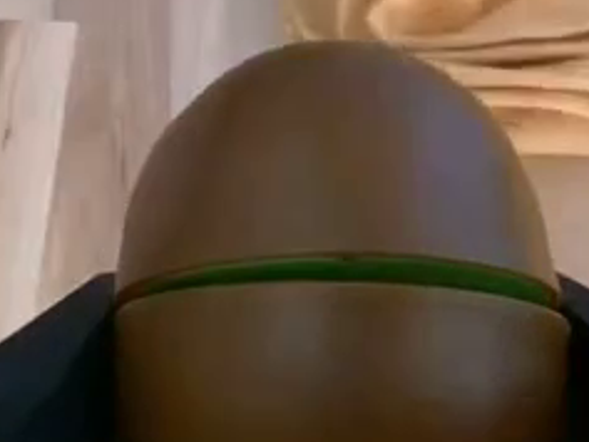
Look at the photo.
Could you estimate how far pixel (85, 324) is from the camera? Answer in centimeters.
9.0 cm
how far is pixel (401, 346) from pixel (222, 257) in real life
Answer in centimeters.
1.9 cm
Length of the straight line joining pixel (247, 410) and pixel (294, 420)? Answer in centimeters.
0.5 cm
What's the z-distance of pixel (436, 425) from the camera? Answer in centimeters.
7.6 cm
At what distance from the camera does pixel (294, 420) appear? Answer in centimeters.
7.6 cm
